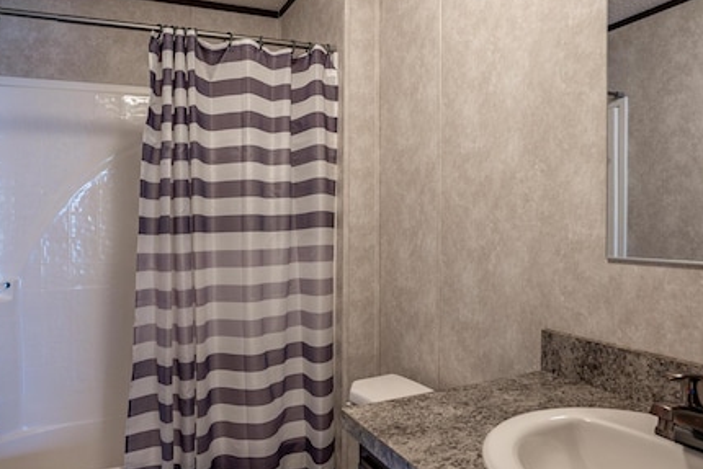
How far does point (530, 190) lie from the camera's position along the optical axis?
1266 mm

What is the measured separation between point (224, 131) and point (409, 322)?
38.2 inches

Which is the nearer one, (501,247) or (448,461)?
(448,461)

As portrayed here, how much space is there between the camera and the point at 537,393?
1028 millimetres

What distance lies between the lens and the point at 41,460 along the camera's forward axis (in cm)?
226

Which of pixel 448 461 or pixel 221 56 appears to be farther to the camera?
pixel 221 56

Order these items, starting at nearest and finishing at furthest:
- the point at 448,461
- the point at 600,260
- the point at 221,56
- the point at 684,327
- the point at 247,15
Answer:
the point at 448,461
the point at 684,327
the point at 600,260
the point at 221,56
the point at 247,15

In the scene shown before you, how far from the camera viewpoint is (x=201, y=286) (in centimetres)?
177

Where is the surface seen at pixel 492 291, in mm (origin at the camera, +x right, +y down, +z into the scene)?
(410, 166, 1395)

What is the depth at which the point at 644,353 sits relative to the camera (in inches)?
38.0

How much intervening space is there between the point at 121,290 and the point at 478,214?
1.87m

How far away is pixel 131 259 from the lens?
2.51 metres

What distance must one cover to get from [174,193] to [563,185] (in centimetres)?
127

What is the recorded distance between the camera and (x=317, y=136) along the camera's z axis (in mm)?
1884

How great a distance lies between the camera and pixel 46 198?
237 cm

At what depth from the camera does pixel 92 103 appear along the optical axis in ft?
7.93

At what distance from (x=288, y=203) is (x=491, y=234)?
31.8 inches

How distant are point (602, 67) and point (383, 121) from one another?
0.99 m

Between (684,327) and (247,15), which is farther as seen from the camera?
(247,15)

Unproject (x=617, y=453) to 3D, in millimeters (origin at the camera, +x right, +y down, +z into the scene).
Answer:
(455, 375, 813)

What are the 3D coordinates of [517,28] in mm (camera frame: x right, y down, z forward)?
(447, -551, 1310)

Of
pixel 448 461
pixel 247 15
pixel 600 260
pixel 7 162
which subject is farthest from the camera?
pixel 247 15

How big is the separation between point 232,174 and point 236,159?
0.05 metres
